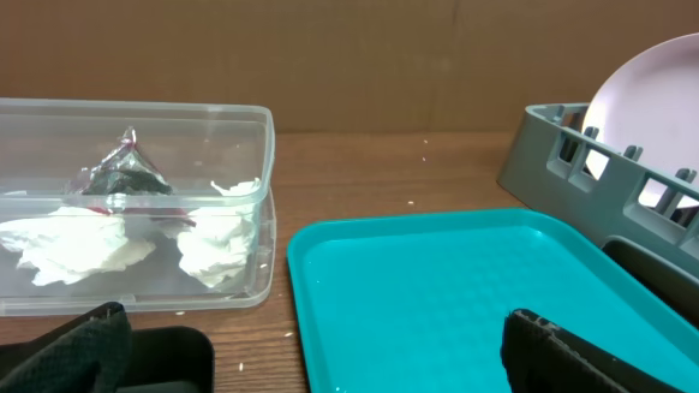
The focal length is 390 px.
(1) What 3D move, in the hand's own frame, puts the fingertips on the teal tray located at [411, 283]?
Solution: right 8.2 centimeters, down 15.4 centimeters and forward 19.9 centimeters
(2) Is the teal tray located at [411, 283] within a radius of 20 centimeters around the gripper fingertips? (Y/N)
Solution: N
